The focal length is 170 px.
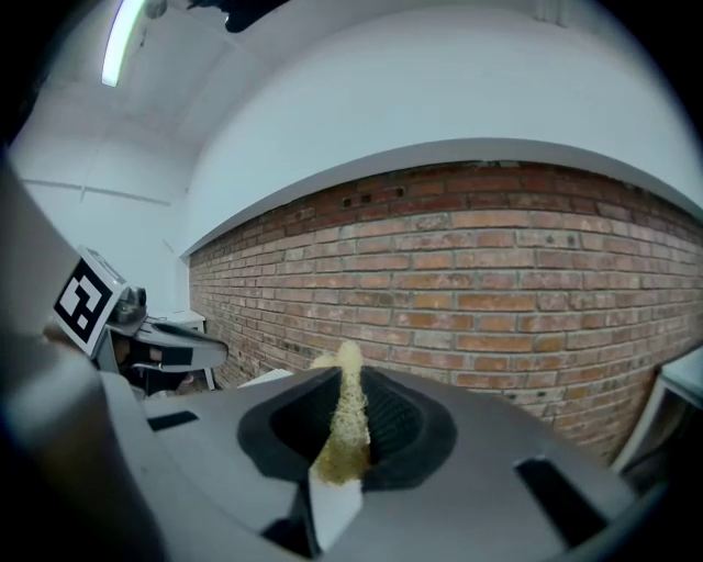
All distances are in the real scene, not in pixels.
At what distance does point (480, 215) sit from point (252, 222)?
41.94 inches

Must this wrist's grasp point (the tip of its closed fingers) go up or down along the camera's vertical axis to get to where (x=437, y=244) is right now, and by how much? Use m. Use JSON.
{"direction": "up", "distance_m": 0.163}

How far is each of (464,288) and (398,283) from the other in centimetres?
18.8

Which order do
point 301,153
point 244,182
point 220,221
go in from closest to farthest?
point 301,153, point 244,182, point 220,221

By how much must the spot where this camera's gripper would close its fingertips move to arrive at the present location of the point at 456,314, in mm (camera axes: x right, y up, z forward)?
(291, -35, 305)

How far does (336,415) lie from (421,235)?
0.479m

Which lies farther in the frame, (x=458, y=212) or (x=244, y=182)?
(x=244, y=182)

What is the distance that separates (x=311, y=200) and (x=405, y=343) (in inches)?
25.57

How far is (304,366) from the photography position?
25.52 inches

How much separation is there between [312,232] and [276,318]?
0.430m

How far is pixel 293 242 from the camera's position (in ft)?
2.238

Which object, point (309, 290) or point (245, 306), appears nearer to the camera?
point (309, 290)

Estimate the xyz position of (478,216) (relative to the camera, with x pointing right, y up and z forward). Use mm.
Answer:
(352, 186, 385)

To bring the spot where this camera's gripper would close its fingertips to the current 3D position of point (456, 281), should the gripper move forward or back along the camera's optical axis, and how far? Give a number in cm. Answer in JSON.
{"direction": "forward", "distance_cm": 30.8}

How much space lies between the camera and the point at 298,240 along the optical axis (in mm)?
670

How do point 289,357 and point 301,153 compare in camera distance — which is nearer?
point 301,153

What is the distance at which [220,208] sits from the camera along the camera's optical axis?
0.794m

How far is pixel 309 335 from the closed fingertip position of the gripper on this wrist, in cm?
57.8

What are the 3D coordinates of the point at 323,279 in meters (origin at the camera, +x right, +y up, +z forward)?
(-0.112, 0.012, 0.609)

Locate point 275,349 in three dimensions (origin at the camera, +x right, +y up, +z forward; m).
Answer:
(-0.382, -0.327, 0.734)

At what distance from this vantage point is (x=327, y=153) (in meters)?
0.441

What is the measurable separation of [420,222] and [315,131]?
498mm

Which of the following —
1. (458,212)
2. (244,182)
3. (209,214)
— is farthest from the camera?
(209,214)

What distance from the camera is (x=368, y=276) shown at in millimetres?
530

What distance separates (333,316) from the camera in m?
0.587

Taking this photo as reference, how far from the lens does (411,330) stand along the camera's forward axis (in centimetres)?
46.6

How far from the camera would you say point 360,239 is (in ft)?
1.786
